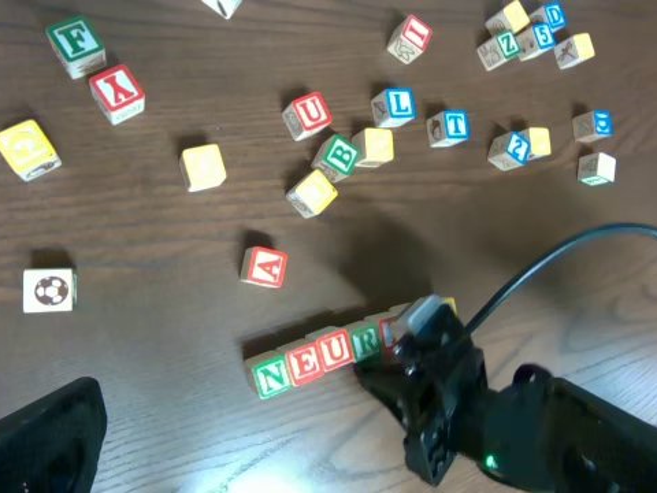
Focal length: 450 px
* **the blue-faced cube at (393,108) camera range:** 43.6 cm.
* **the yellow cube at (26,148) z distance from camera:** 32.4 cm.
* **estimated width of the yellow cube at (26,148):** 3.1 cm.
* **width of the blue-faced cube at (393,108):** 4.2 cm.
